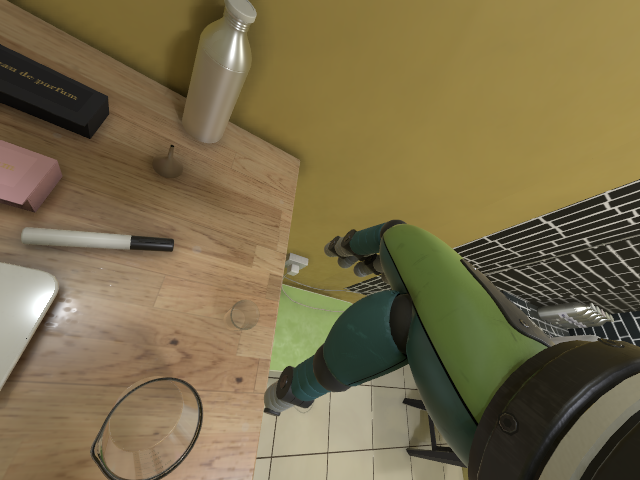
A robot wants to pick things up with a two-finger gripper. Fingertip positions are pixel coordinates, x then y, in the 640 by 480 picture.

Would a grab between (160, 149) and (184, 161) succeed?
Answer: Yes

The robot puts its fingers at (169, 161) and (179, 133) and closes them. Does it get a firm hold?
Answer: No

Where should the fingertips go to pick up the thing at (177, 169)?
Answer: [[161, 142], [177, 179]]

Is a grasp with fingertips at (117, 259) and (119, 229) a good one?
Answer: Yes

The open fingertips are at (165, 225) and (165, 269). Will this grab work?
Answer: No

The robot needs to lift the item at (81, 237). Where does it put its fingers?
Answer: [[104, 258], [108, 228]]

